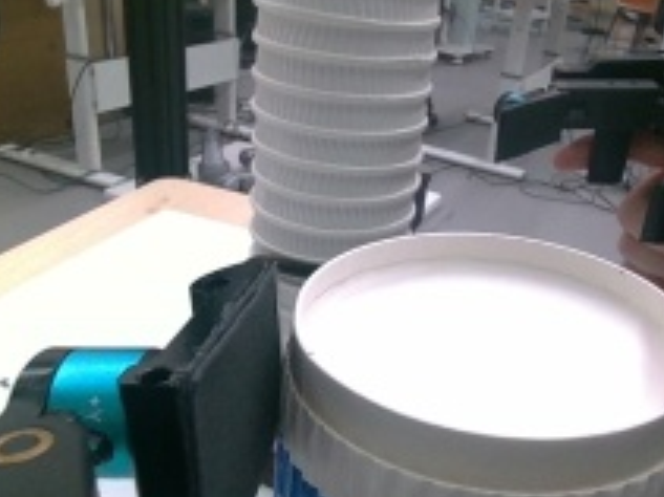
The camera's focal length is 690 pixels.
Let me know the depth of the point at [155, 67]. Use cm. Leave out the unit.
138.7
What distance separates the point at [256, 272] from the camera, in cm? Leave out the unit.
9.5
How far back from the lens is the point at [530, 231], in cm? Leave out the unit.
231.4
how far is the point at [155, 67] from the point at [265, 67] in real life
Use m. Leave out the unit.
1.166
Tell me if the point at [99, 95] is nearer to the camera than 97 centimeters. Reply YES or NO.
NO.
